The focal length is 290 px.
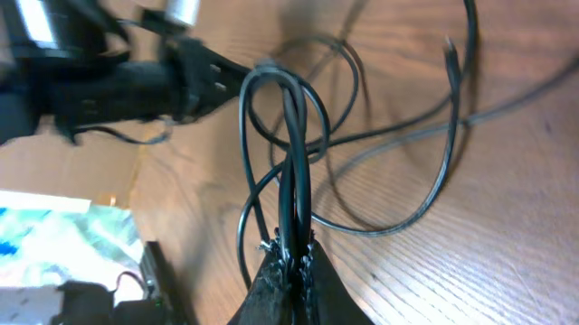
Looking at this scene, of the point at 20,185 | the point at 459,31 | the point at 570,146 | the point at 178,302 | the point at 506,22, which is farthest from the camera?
the point at 20,185

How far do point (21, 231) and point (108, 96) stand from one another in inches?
32.25

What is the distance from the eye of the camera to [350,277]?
0.233 m

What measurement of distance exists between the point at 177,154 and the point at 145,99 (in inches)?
14.82

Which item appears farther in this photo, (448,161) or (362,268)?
(362,268)

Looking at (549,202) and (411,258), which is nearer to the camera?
(549,202)

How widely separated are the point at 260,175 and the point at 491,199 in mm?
247

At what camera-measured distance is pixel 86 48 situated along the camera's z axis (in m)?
0.231

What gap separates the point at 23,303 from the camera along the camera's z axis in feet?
1.108

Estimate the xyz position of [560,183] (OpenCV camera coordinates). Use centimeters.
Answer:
(13.9, 1.1, 14.8)

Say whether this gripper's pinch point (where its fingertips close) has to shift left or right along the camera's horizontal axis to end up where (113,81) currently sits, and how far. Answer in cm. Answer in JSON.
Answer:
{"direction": "left", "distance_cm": 15.1}

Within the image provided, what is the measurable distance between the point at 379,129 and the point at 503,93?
0.282ft

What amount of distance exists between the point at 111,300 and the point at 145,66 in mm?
336

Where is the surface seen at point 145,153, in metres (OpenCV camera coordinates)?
(-0.418, -0.024, 0.863)

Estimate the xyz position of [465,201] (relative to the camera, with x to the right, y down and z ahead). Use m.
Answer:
(0.110, 0.025, 0.179)

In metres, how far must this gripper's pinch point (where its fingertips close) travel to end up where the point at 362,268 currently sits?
0.151

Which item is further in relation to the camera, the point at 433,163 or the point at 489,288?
the point at 433,163

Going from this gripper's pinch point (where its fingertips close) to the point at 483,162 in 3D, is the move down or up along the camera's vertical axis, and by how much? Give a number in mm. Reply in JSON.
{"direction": "up", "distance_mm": 34}

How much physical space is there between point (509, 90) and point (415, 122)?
59mm

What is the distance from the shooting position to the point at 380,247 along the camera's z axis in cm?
21.8

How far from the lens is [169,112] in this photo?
0.294 meters

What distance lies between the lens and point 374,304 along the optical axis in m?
0.212

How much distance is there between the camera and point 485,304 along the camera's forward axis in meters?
0.162

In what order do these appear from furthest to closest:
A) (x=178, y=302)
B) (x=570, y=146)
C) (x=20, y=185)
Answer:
(x=20, y=185)
(x=178, y=302)
(x=570, y=146)

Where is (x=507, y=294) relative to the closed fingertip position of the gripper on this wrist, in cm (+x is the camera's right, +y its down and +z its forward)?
(11.8, 3.6, 6.0)

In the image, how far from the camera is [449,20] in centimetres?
21.1

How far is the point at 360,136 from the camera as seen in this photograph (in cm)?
25.3
